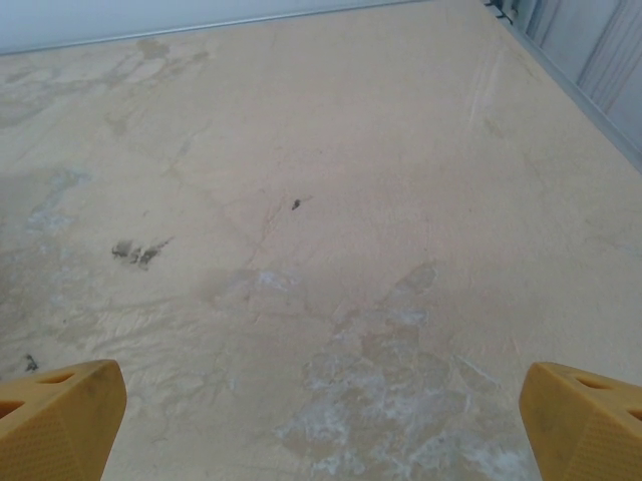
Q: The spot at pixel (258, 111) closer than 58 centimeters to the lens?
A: Yes.
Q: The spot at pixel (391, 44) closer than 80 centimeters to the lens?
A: Yes.
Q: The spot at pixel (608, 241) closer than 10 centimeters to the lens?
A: No.
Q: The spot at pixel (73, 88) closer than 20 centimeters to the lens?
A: No.
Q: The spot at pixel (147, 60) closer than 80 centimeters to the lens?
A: Yes.
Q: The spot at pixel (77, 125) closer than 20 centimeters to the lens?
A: No.
